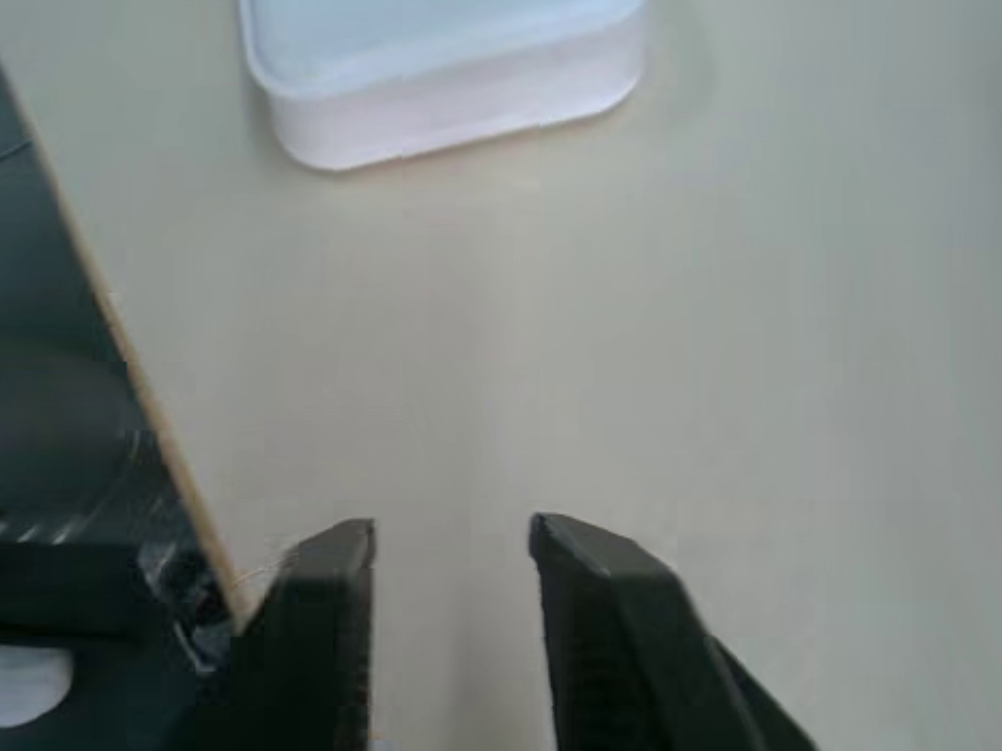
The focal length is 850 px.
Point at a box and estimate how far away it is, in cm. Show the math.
Location: (444, 35)
Opposite edges: (246, 60), (643, 60)
Size in the image = 643 - 246 = 397 px
Real size ≈ 8.0 cm
Depth = focal length · real size / size in the image = 850 · 8.0 / 397 = 17.1 cm
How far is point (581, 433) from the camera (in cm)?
15.1
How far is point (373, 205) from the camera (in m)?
0.18
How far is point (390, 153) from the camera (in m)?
0.18
